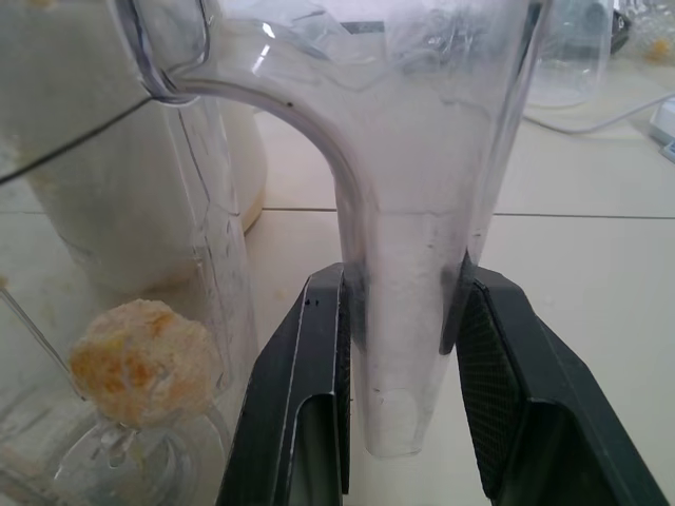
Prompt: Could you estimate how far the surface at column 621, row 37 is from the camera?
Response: The camera is 45.1 centimeters from the surface at column 621, row 37.

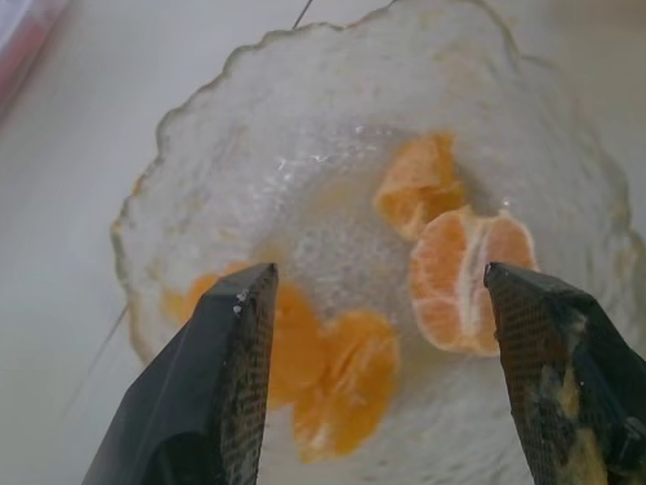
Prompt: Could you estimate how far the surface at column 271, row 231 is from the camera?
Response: The camera is 23.5 centimeters from the surface at column 271, row 231.

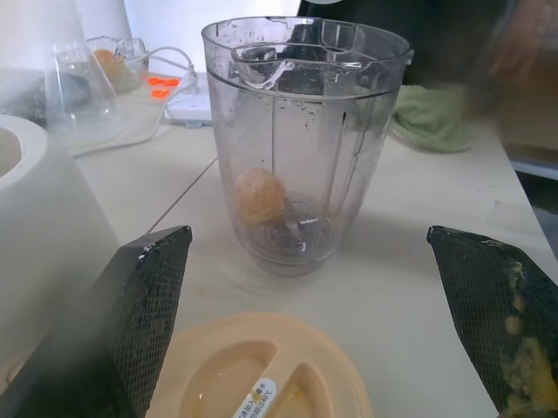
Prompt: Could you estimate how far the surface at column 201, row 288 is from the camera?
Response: The camera is 27.2 centimeters from the surface at column 201, row 288.

